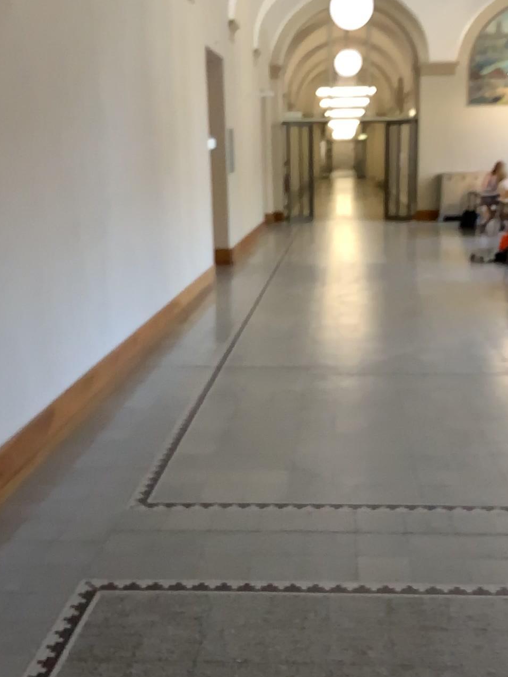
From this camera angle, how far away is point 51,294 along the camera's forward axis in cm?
459

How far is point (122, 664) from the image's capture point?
8.45 feet

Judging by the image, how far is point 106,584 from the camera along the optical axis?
306cm

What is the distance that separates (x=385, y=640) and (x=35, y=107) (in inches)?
123

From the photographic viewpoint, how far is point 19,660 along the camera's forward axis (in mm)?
2627

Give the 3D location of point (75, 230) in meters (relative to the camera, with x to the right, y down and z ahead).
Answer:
(-1.03, -0.62, 5.00)

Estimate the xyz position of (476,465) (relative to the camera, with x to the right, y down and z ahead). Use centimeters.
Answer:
(108, 61, 408)

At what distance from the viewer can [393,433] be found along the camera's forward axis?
14.9 ft

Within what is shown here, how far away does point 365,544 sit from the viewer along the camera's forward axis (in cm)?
330

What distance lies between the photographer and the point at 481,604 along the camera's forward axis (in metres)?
2.83

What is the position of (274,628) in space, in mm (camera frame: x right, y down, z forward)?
(65, 928, 2736)

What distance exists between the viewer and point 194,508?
3.69 meters

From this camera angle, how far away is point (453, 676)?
2451 millimetres
